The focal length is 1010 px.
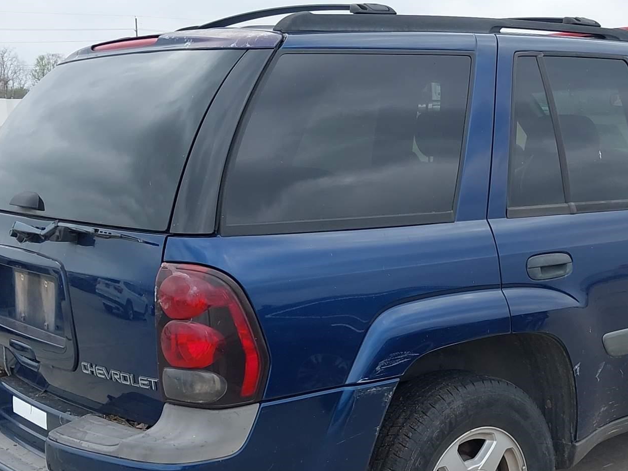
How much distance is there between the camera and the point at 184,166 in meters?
2.87

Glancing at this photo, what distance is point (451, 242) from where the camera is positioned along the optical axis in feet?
10.2

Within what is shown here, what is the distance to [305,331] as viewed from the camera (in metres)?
2.79

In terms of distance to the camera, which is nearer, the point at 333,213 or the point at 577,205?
the point at 333,213

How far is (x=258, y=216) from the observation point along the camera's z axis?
2856mm

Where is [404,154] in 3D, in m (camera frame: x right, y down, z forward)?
(0.28, -0.25, 3.17)

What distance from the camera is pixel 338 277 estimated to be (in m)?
2.86

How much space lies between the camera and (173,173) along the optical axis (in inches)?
114

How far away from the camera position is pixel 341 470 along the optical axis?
2.88 meters

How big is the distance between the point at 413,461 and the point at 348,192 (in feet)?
2.70

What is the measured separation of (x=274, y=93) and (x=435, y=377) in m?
1.00

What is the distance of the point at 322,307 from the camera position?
9.24 feet

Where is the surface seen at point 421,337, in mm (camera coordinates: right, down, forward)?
(314, 300, 2961)

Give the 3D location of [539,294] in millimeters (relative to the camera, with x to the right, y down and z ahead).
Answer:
(737, 190, 3265)

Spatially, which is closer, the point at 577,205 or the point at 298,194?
the point at 298,194

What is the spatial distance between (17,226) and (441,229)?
1.36 m

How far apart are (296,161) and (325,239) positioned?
239 millimetres

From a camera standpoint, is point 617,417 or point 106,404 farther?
point 617,417

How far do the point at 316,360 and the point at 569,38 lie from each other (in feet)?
5.63

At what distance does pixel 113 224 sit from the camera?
300 centimetres

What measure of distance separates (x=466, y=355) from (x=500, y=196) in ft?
1.76
